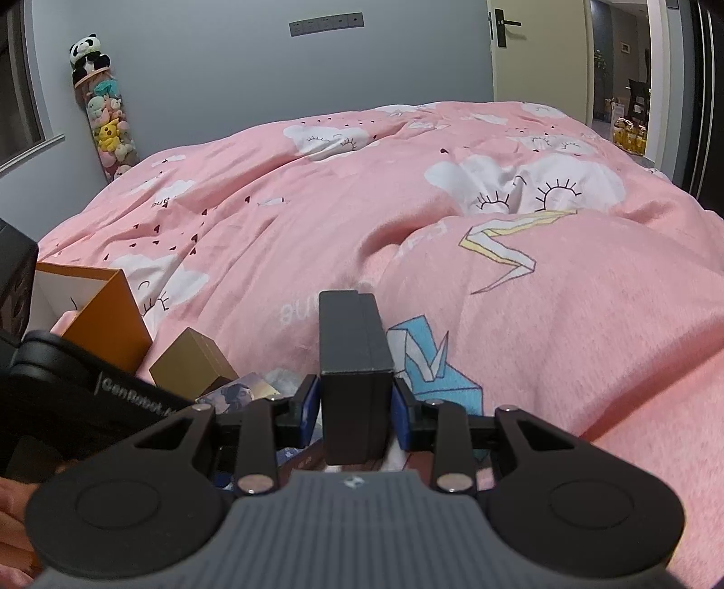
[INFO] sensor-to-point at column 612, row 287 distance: 105 millimeters
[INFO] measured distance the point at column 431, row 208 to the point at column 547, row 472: 254 millimeters
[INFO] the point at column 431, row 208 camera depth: 278 millimeters
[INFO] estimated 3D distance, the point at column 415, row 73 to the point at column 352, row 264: 1972 millimeters
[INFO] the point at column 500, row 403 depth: 118 millimeters
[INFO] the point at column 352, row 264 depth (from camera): 245 millimeters
